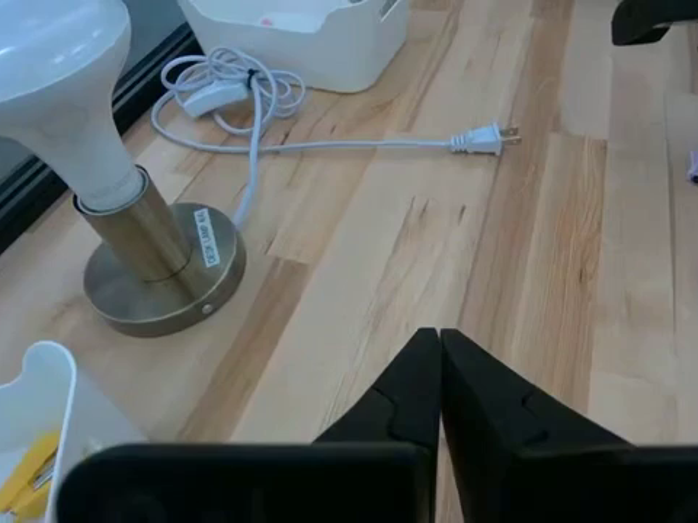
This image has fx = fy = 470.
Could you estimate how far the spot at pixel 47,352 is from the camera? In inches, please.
8.1 in
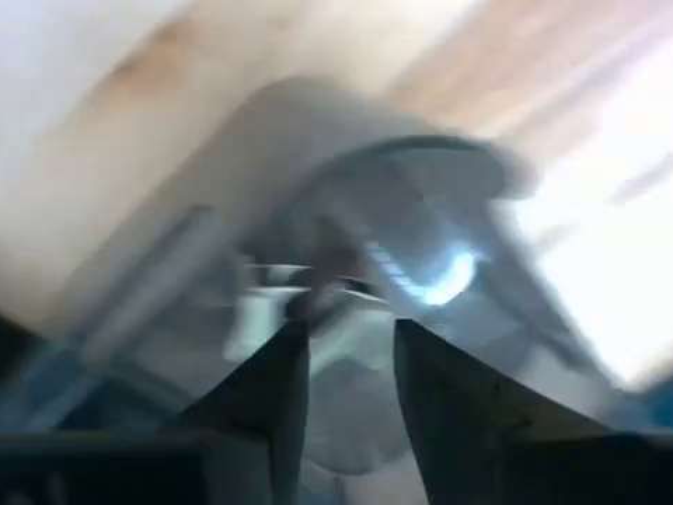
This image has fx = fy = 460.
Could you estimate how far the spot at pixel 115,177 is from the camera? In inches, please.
5.1 in
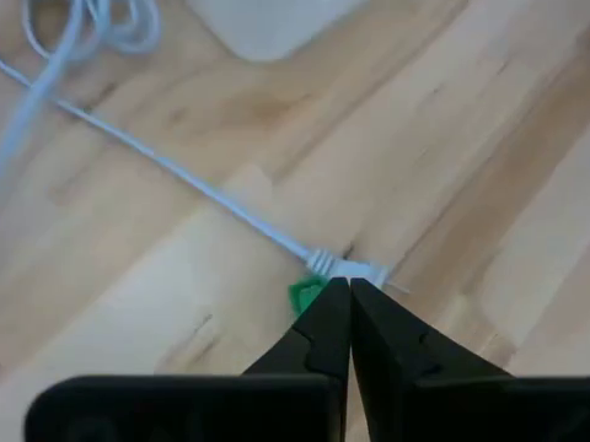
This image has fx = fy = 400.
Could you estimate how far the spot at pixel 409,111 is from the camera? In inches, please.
9.3 in
